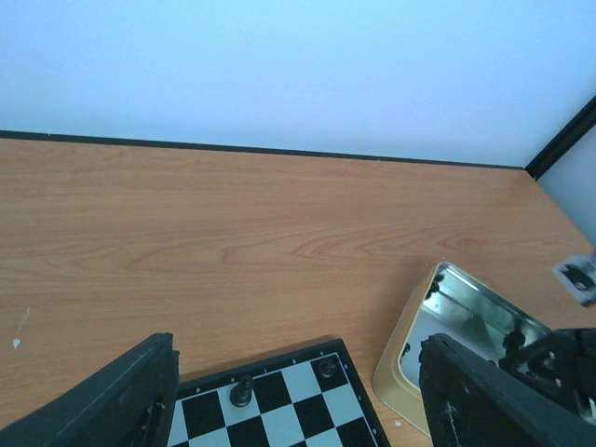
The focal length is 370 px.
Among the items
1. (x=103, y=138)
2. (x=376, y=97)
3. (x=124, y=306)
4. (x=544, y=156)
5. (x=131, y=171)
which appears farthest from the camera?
(x=544, y=156)

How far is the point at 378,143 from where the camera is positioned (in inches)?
27.11

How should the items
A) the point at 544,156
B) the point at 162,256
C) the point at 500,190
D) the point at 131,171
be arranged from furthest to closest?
1. the point at 544,156
2. the point at 500,190
3. the point at 131,171
4. the point at 162,256

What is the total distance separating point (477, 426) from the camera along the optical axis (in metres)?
0.073

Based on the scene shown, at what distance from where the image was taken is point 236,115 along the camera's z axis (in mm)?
572

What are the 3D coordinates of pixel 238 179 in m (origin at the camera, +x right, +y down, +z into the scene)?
(-0.083, -0.067, 0.538)

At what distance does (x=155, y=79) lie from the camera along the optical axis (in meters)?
0.498

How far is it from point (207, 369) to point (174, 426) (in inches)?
2.41

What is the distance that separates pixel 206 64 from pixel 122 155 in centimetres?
17.2

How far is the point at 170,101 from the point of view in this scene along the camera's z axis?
1.733 ft

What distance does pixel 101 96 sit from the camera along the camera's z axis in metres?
0.499

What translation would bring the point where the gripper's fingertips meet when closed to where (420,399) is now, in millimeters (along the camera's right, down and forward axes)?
(116, 128, 242)

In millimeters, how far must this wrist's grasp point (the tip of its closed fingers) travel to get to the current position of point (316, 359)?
295

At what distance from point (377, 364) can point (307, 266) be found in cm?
14.2

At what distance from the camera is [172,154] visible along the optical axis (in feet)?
1.761

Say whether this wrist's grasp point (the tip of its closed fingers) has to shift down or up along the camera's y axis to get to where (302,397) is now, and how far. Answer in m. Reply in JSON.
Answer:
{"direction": "down", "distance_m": 0.128}

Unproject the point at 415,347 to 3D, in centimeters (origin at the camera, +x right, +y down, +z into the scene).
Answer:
(14.2, 14.5, 42.7)

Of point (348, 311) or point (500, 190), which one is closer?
point (348, 311)

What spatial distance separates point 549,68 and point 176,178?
66.4 centimetres

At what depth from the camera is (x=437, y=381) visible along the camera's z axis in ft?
0.300

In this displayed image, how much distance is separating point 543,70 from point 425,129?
0.221 meters

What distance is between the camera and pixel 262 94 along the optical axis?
55.4 cm

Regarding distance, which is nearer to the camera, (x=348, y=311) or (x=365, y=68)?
(x=348, y=311)

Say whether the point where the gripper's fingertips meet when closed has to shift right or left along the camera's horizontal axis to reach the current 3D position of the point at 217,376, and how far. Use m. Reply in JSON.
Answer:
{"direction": "left", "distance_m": 0.073}

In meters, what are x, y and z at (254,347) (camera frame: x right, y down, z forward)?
(-0.042, 0.128, 0.379)

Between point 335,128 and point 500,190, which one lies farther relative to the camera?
point 500,190

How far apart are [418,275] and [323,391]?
232mm
